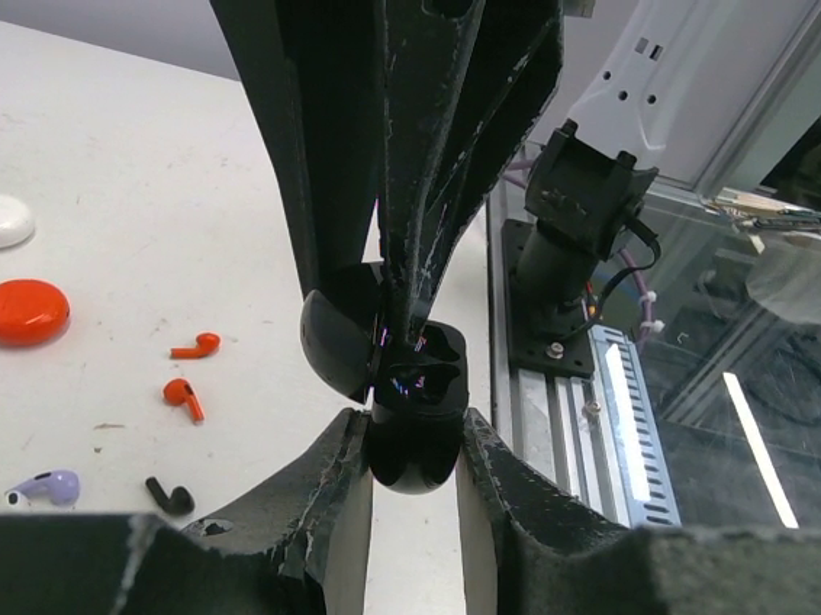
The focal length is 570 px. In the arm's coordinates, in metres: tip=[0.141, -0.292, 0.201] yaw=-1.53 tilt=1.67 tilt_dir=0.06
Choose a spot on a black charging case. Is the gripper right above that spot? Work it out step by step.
Black charging case: at (414, 428)
Going straight down, the gripper lands at: (414, 422)
Gap right in the picture: about -0.005 m
Gap up in the picture: about -0.023 m
Picture right, in the arm's axes = (cos(yaw), sin(yaw)) = (cos(-1.53), sin(-1.53)) = (0.041, -0.999)
Picture up, in the arm's axes = (-sin(yaw), cos(yaw)) = (0.999, 0.041)
Move = gap right * picture right + gap up * picture up = -0.005 * (0.041, -0.999) + (-0.023) * (0.999, 0.041) = (-0.023, 0.004) m
Goal = tip + move = (0.141, -0.292) + (-0.023, 0.004) = (0.118, -0.288) m
Distance to move = sqrt((-0.023)^2 + 0.004^2) = 0.023 m
Lined up (within 0.02 m)? 0.023 >= 0.02, so no
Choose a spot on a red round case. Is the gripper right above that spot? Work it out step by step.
Red round case: at (22, 311)
Going straight down, the gripper lands at: (414, 422)
Gap right in the picture: about -0.217 m
Gap up in the picture: about 0.168 m
Picture right, in the arm's axes = (cos(yaw), sin(yaw)) = (cos(-1.53), sin(-1.53)) = (0.041, -0.999)
Picture up, in the arm's axes = (-sin(yaw), cos(yaw)) = (0.999, 0.041)
Move = gap right * picture right + gap up * picture up = -0.217 * (0.041, -0.999) + 0.168 * (0.999, 0.041) = (0.159, 0.224) m
Goal = tip + move = (0.141, -0.292) + (0.159, 0.224) = (0.300, -0.068) m
Distance to move = sqrt(0.159^2 + 0.224^2) = 0.275 m
Lined up (within 0.02 m)? 0.275 >= 0.02, so no
